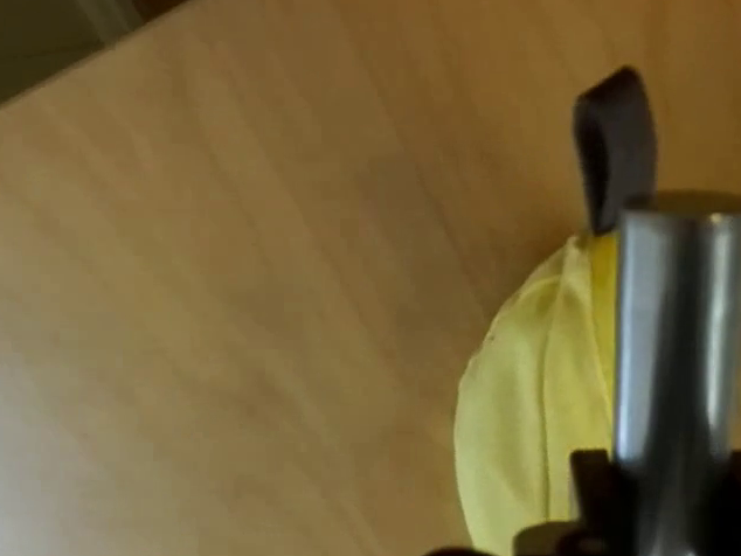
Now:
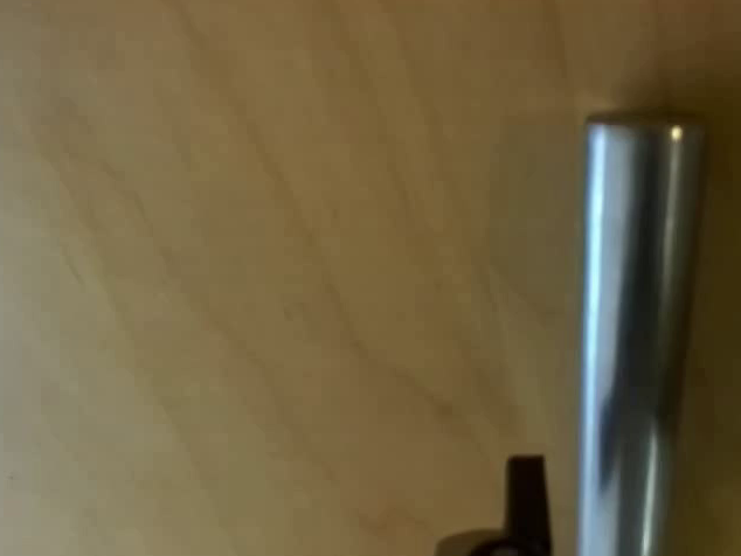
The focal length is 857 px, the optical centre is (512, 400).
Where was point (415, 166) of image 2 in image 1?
[174, 250]
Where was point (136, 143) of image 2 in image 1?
[21, 270]
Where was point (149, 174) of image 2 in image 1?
[33, 287]
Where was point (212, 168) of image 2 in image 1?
[65, 275]
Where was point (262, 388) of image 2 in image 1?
[134, 407]
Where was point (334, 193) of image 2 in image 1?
[135, 275]
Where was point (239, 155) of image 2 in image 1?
[77, 265]
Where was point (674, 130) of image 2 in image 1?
moved
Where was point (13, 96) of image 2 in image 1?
out of view
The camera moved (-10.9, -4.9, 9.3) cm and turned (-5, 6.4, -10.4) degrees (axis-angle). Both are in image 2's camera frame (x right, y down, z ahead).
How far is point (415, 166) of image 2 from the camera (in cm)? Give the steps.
In image 1: (174, 250)
Lens distortion: small
Corrected for the turn = (174, 250) rotated by (5, -6.4, 10.4) degrees = (92, 89)
Disparity in x = 92 - 415 = -323 px
Pixels from centre = 92 - 512 = -420 px
Depth = (focal length * move right - pixels from centre * move ahead) / disparity = (857 * (-10.9) - (-420) * 9.3) / (-323) = (-9341.3 - (-3906)) / (-323) = -5435.3 / (-323) = 16.8 cm
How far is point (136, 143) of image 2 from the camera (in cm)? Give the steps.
In image 1: (21, 270)
Lens distortion: small
Corrected for the turn = (21, 270) rotated by (5, -6.4, 10.4) degrees = (-86, 75)
Disparity in x = -86 - 136 = -222 px
Pixels from centre = -86 - 512 = -598 px
Depth = (focal length * move right - pixels from centre * move ahead) / disparity = (857 * (-10.9) - (-598) * 9.3) / (-222) = (-9341.3 - (-5561.4)) / (-222) = -3779.9 / (-222) = 17.0 cm
